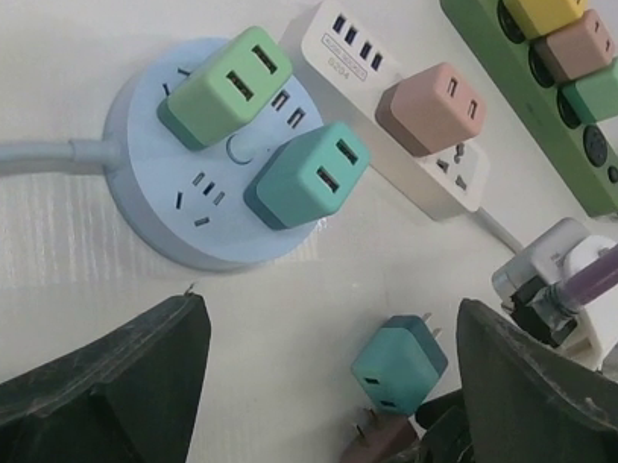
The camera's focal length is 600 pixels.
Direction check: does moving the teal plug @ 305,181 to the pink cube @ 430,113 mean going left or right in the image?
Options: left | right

right

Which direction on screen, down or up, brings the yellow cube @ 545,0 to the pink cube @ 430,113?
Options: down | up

down

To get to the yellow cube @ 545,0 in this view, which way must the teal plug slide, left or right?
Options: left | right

right

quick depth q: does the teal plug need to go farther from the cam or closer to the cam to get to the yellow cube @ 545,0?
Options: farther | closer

farther

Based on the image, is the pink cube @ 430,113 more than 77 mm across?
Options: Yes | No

No

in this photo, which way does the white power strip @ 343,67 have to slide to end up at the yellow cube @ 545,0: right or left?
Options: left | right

right

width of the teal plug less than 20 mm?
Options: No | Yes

No

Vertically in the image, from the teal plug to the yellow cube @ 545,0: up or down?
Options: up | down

up

